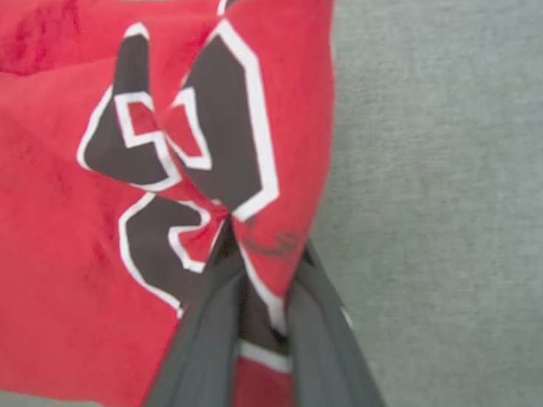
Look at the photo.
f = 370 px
1. So how far away from us is the spot at pixel (63,313) in this picture? Tell me briefly.
I'd say 146 mm.
2. depth of the garment seen at (7,245)
Tell me briefly.
It's 143 mm away.
3. What distance separates the spot at pixel (516,217) from the camera? Tell me briefly.
The depth is 145 mm.
4. Along the viewing direction, how far away is the spot at pixel (48,308)? Tell me briefly.
146 mm or so.
5. Checking: how far is the spot at pixel (392,132) from my camera right now? Tell me briefly.
I'd say 150 mm.
6. Find the depth of the spot at pixel (480,358). Tell me briefly.
The depth is 146 mm.
